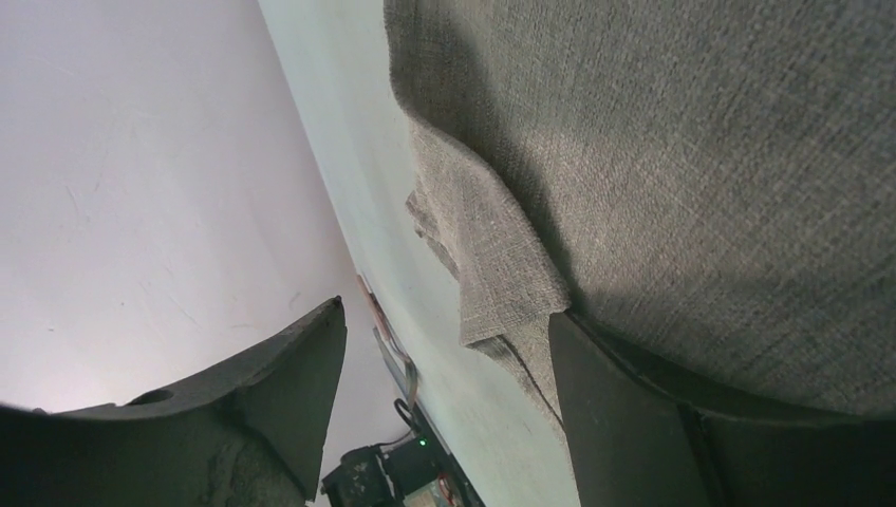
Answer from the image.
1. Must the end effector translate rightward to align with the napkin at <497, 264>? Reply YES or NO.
YES.
